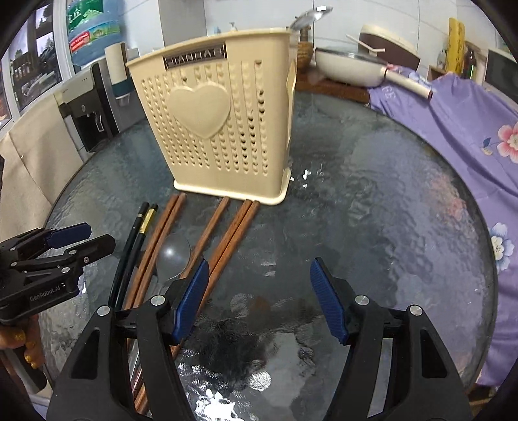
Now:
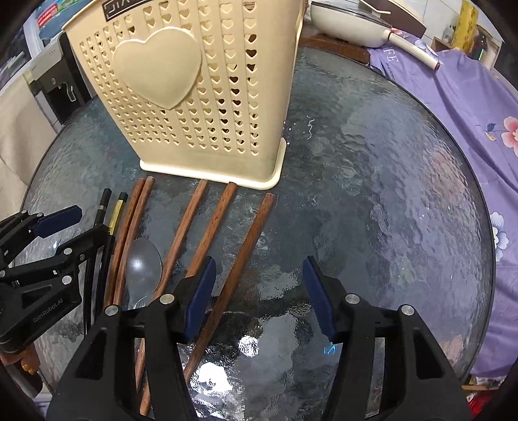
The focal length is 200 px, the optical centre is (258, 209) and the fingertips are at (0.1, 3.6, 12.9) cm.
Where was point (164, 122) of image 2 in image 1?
[200, 149]
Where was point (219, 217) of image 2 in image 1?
[235, 228]
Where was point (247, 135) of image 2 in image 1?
[260, 160]
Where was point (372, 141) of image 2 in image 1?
[372, 170]
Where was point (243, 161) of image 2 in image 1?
[257, 181]
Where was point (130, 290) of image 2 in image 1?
[159, 286]
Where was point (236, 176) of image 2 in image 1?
[251, 194]
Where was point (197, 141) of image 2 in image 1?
[224, 165]
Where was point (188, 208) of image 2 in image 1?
[211, 221]
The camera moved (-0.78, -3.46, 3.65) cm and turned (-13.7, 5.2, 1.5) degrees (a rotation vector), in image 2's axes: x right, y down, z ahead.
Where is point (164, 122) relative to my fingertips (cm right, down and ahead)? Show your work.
Same point in image 1: (200, 149)
Lens distortion: too large to triangulate
Estimated depth ≈ 11.1 cm
Right of the camera ≈ -6.1 cm
Down from the camera ≈ -5.6 cm
Offset = (right, down, depth) − fingertips = (-6.1, -5.6, 11.1) − (0.1, 3.6, 12.9) = (-6.2, -9.2, -1.8) cm
Would the fingertips close on that exact spot? no
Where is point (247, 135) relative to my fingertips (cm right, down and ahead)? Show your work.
Same point in image 1: (260, 160)
Lens distortion: small
Corrected for the turn = (260, 160) rotated by (13.7, -5.2, -1.5) degrees = (239, 105)
Parallax in y = 105 − 135 = -30 px
Pixels from centre = 105 − 209 = -104 px
Depth = (focal length × move down − pixels from centre × move ahead) / parallax = (200 × (-3.46) − (-104) × 3.65) / (-30) = (-692 − (-379.6)) / (-30) = -312.4 / (-30) = 10.4 cm
Right of the camera ≈ -0.6 cm
Down from the camera ≈ -4.0 cm
Offset = (right, down, depth) − fingertips = (-0.6, -4.0, 10.4) − (0.1, 3.6, 12.9) = (-0.7, -7.6, -2.5) cm
Would the fingertips close on that exact spot? no
